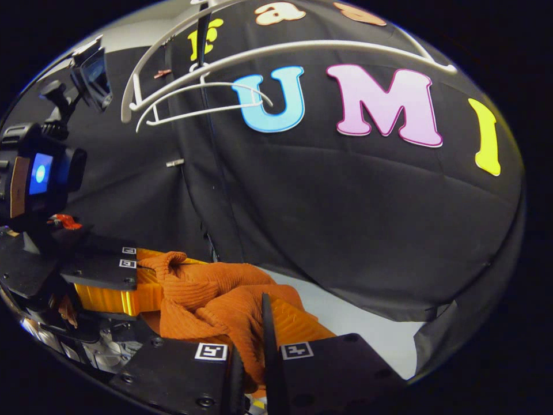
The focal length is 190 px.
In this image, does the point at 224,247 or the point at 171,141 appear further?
the point at 224,247

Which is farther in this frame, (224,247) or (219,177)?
(224,247)

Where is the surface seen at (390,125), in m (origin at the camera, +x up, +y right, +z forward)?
(0.270, 0.347, 0.418)

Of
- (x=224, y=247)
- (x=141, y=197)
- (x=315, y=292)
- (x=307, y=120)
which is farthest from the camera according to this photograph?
(x=224, y=247)

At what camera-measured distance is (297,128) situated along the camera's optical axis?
59.3 centimetres

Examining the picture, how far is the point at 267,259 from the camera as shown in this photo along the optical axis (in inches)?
46.67

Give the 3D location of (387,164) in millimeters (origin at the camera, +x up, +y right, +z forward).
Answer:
(152, 354, 491)

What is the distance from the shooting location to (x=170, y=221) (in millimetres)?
1075

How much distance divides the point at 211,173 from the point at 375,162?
0.835 meters

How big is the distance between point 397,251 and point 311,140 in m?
0.586

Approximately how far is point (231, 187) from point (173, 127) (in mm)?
558

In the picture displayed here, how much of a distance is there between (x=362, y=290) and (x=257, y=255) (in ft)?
2.370

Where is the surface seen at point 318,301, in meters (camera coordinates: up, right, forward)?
(-0.650, 0.282, 0.981)

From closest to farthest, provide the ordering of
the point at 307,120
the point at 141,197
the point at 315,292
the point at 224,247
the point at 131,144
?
the point at 307,120 → the point at 131,144 → the point at 141,197 → the point at 315,292 → the point at 224,247

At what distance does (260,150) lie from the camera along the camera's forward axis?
28.53 inches

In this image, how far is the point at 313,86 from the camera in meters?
0.474

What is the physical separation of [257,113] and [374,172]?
0.490m

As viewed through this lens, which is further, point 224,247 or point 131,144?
point 224,247

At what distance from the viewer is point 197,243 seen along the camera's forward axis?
1294mm

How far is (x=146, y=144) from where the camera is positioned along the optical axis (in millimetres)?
775

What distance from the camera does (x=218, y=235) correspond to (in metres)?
1.247

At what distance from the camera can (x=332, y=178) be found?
0.630m

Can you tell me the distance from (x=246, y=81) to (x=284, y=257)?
3.523 ft
